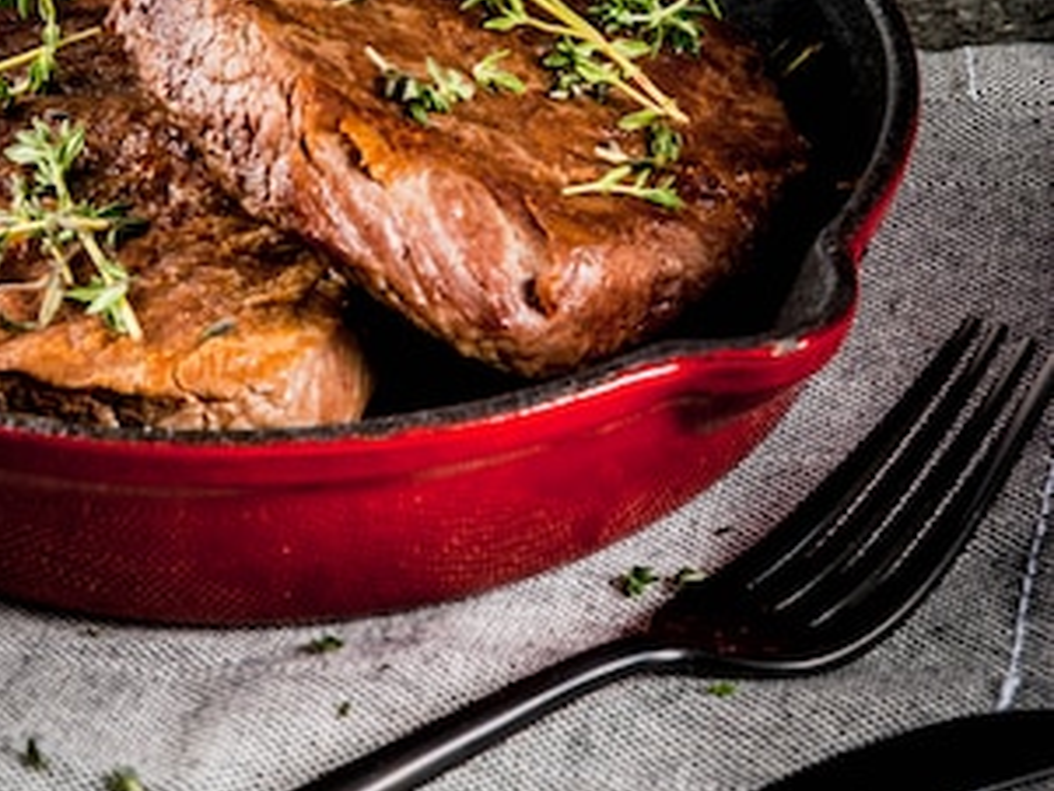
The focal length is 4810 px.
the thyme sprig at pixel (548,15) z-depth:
660 mm.
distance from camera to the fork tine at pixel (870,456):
635 mm.
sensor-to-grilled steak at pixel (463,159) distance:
612 mm.
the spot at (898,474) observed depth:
632 mm.
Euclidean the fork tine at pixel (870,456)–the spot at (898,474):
5 mm.
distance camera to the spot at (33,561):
603 mm.
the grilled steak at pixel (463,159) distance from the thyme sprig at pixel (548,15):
53 mm.
